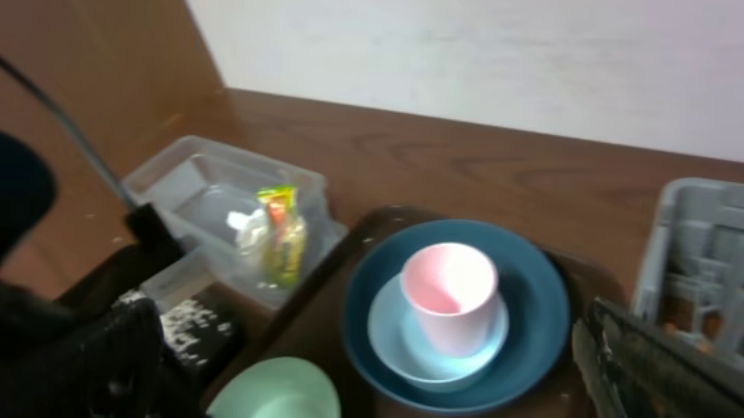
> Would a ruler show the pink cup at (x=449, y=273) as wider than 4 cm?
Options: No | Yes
Yes
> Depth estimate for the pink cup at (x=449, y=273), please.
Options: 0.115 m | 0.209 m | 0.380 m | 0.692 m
0.380 m
